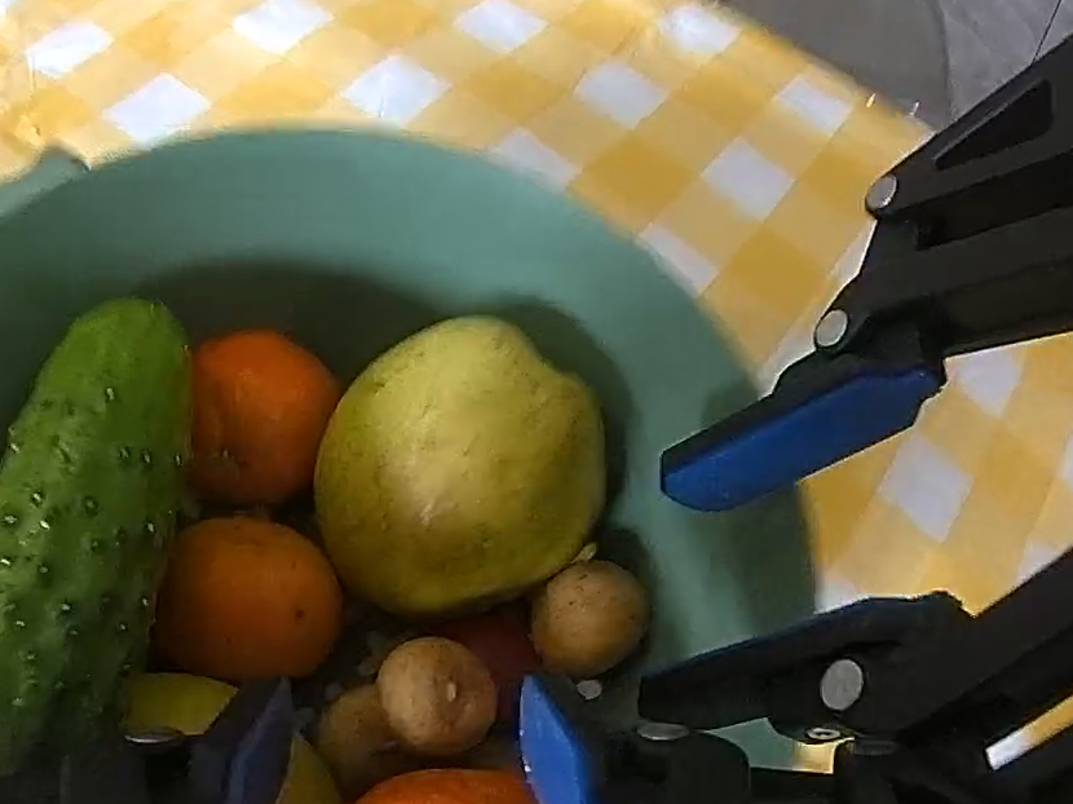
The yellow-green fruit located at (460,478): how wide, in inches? 2.6 inches
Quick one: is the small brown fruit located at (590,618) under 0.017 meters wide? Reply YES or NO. NO
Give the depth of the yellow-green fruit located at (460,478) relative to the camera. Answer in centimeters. 19.7 centimeters
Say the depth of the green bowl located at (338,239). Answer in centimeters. 23.0 centimeters
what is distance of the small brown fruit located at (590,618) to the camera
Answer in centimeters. 21.2 centimeters
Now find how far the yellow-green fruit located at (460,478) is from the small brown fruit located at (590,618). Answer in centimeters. 4.6 centimeters
